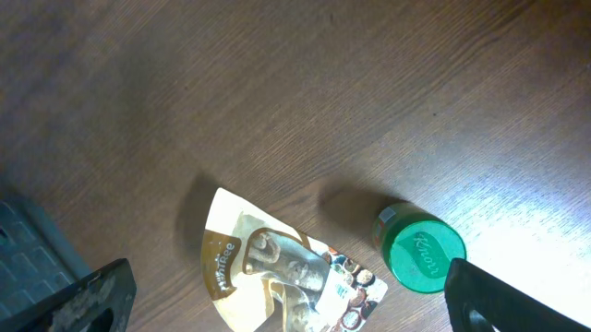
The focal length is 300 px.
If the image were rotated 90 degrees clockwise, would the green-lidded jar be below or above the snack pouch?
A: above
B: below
B
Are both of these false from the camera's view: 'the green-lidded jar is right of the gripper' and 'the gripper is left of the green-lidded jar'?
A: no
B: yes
A
